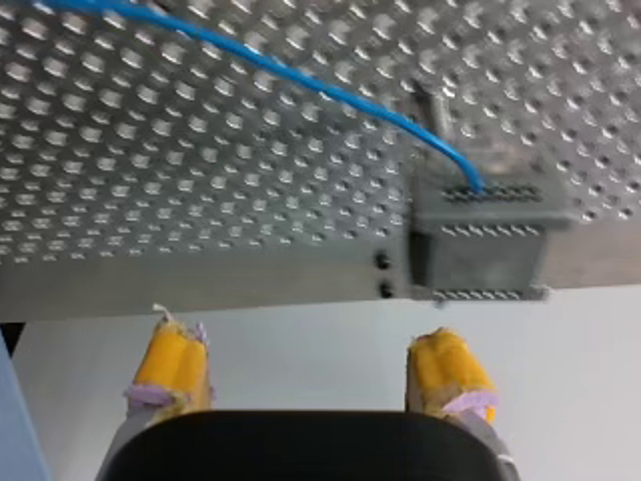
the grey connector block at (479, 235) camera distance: 0.180 metres.
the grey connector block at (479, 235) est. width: 0.039 metres.
